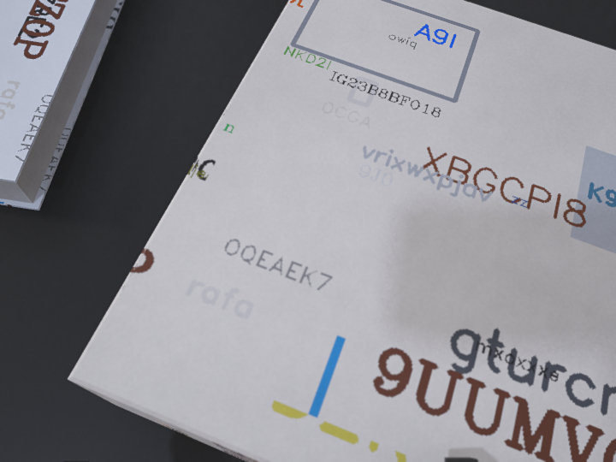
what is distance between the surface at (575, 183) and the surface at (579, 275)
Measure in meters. 0.024
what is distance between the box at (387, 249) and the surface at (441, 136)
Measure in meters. 0.035
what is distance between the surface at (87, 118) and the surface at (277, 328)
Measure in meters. 0.108
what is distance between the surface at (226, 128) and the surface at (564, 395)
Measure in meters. 0.093
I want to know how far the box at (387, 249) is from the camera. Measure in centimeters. 11.6
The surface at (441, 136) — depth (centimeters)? 13.0
